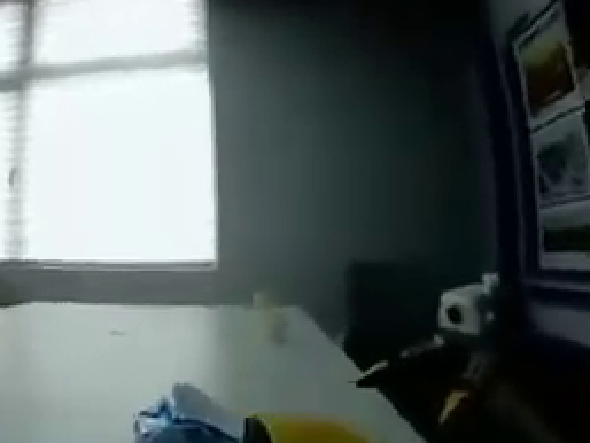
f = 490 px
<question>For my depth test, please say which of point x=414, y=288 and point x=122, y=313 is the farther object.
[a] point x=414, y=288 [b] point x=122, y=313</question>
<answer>a</answer>
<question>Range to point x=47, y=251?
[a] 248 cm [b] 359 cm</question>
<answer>a</answer>
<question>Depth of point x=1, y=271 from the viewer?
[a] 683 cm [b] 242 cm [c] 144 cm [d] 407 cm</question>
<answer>b</answer>
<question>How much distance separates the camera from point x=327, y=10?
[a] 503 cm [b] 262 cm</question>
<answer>b</answer>
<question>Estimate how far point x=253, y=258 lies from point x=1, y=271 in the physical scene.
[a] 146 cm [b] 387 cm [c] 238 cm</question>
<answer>a</answer>
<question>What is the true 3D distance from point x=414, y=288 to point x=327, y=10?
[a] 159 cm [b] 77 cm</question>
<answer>a</answer>
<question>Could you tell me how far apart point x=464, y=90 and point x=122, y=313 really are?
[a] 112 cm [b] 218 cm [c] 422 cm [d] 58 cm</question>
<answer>b</answer>
